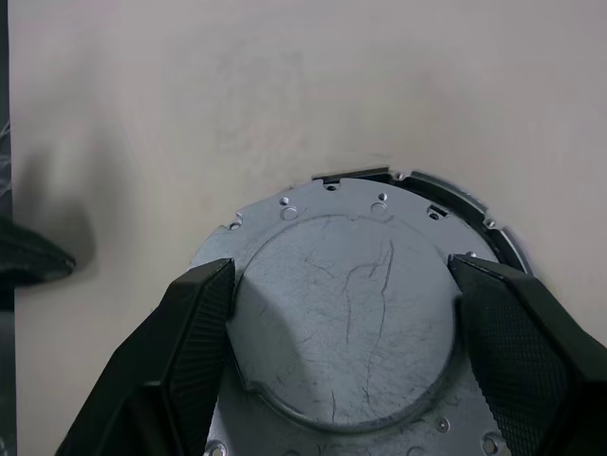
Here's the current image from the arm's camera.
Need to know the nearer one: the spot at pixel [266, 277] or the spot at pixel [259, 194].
spot at pixel [266, 277]
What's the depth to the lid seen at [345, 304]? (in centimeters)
9
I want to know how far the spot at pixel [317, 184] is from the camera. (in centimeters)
12
